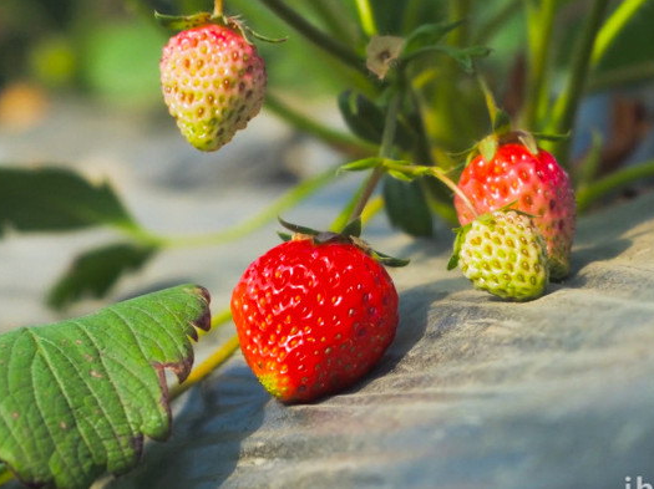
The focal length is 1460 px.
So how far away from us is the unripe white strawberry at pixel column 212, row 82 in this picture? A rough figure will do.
About 306 mm
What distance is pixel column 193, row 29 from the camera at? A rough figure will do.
About 315 mm
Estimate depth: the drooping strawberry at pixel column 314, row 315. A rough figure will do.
About 297 mm
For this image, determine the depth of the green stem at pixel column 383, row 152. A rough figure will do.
About 327 mm
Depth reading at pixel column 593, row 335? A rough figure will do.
About 278 mm
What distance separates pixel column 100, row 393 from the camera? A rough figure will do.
About 293 mm
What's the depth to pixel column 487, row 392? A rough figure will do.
About 274 mm
